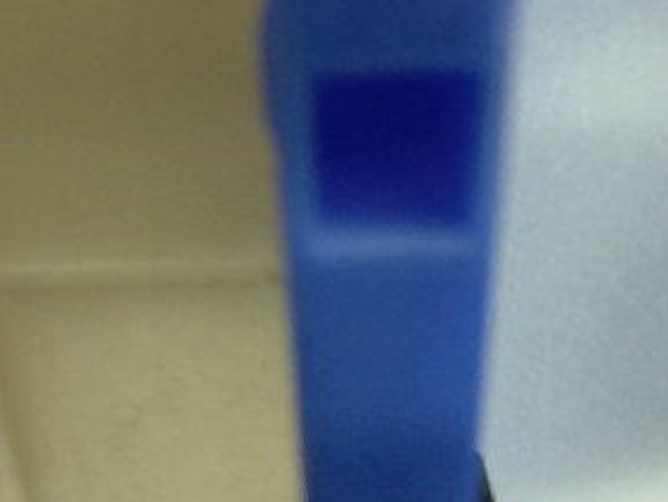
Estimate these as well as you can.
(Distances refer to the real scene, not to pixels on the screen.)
The distance from the spot at pixel <164, 148> to the spot at pixel <17, 253> is 6.5 cm.
The distance from the spot at pixel <615, 477> to the spot at pixel <113, 328> is 17.9 cm.
The distance from the spot at pixel <218, 346> to the spot at pixel <164, 54> is 11.1 cm.
The spot at pixel <218, 346> lies at roughly 37.8 cm from the camera.
Judging by eye, the spot at pixel <164, 148> is 33.3 cm from the camera.
From the viewpoint of this photo, the spot at pixel <202, 24> is 31.0 cm away.
